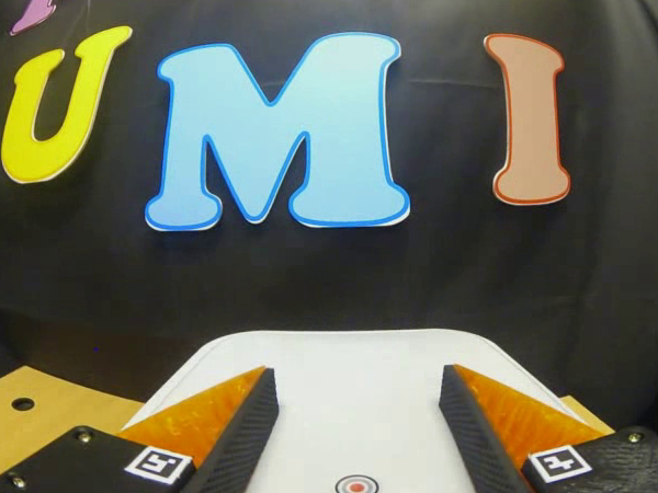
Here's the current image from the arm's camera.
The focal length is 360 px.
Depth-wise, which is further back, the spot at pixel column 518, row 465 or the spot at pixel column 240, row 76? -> the spot at pixel column 240, row 76
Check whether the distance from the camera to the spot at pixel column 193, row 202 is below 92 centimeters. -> yep
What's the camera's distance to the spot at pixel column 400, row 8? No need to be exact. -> 39 centimeters
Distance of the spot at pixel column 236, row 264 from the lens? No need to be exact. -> 44 centimeters
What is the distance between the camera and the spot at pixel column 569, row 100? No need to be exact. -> 41 centimeters
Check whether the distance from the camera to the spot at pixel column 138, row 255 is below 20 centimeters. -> nope
